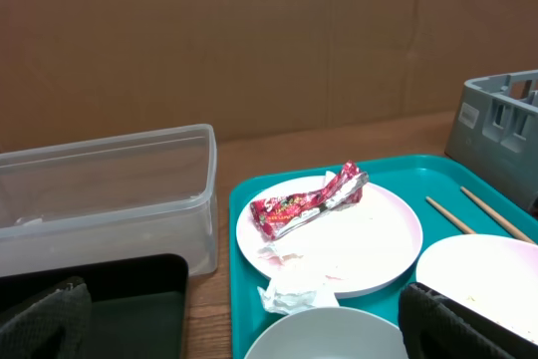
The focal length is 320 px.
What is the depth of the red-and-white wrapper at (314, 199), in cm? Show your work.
Physical span ≈ 14.0 cm
Edges: (255, 224), (367, 177)
Span in pixels = √((367 - 255)² + (224 - 177)²) = 121 px
Depth = focal length · physical span / span in pixels = 320 · 14.0 / 121 = 37.0 cm
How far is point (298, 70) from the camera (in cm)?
55.9
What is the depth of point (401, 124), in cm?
59.4
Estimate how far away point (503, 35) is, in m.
0.545
